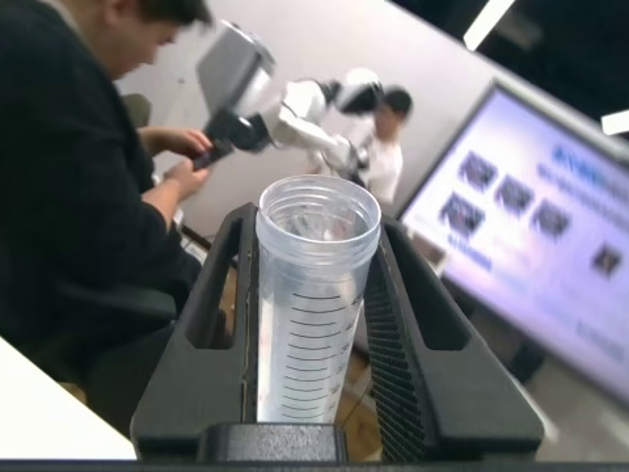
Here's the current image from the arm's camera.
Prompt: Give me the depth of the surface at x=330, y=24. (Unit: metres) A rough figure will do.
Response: 2.74 metres.

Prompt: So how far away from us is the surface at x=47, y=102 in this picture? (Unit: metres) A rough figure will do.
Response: 0.53 metres.

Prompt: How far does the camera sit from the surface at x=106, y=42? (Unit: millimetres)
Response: 697 millimetres.

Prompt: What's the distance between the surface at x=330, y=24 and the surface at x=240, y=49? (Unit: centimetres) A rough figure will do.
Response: 116 centimetres.

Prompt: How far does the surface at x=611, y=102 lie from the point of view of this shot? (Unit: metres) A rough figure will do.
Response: 3.63 metres.

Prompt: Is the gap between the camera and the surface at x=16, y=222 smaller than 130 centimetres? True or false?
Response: True.

